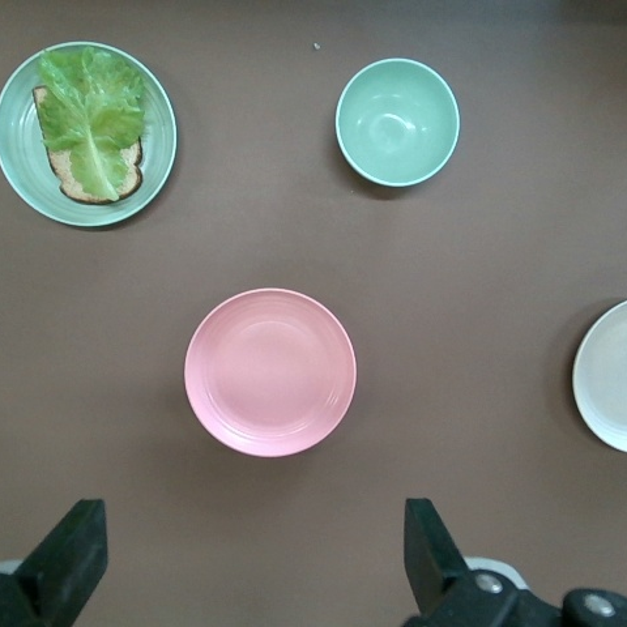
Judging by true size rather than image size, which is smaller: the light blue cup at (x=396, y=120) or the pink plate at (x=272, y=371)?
the light blue cup

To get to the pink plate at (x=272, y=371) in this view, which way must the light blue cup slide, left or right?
left

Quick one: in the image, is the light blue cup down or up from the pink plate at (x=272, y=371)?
up

